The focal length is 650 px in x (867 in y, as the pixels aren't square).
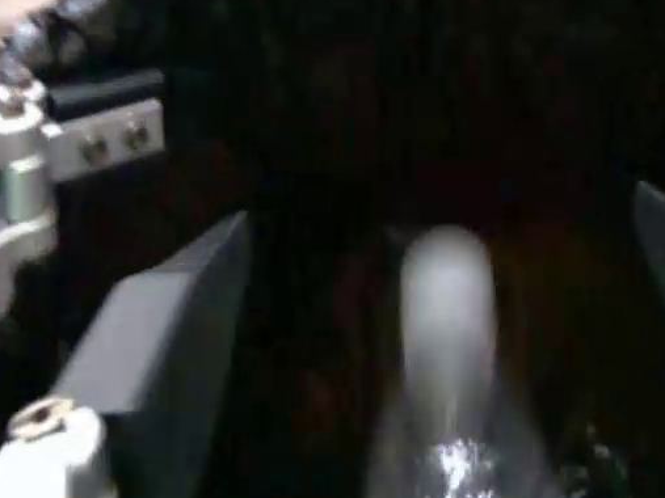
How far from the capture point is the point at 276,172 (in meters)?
0.210

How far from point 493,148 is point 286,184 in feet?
0.223

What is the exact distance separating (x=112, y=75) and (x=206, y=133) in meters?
0.034

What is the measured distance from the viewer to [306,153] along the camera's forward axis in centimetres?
20.7

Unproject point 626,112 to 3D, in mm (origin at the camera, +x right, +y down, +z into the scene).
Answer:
(88, -30, 184)

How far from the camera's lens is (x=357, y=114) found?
7.95 inches

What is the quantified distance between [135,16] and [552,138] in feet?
0.409

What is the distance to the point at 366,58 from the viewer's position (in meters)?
0.192

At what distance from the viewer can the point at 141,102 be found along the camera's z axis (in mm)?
167

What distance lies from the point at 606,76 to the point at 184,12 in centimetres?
12.1

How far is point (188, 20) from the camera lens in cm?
17.6

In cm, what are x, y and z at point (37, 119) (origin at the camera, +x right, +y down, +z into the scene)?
(-6.2, -2.1, 14.3)

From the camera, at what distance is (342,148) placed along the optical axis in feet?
0.682

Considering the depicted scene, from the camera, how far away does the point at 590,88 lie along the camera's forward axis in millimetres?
184

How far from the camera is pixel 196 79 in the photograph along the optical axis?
0.602 ft

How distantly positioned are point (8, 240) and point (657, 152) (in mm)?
172

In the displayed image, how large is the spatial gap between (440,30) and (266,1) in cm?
5.1

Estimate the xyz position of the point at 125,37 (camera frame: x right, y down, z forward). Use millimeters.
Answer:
(-52, -41, 168)
